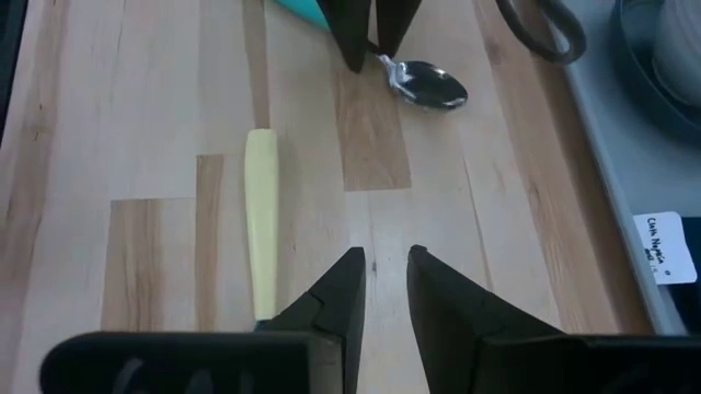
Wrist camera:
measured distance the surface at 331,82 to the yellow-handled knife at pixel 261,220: 11.3cm
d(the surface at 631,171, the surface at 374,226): 22.3cm
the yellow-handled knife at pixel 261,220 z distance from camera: 19.8cm
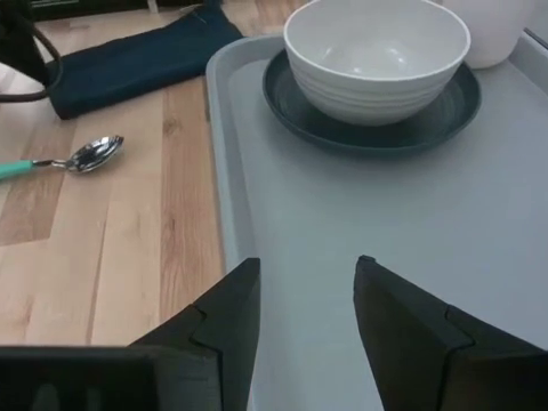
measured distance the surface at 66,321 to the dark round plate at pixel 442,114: 34.8cm
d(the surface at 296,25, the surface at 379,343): 31.3cm
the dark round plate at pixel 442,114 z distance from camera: 34.1cm
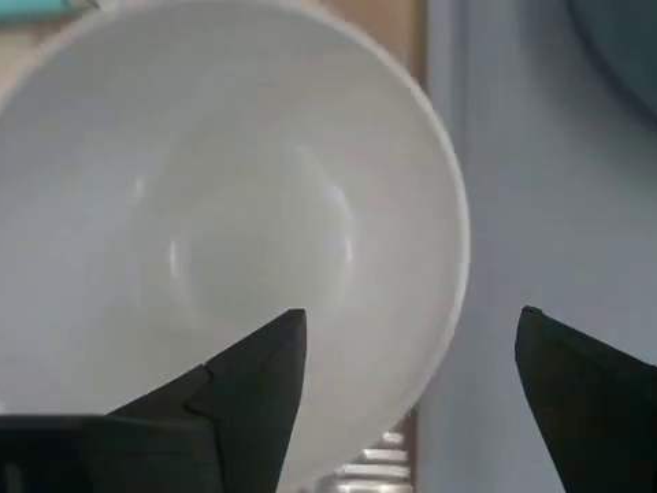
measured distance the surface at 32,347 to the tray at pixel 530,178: 20.2cm
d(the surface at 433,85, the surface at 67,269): 15.7cm
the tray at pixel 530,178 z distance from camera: 19.7cm
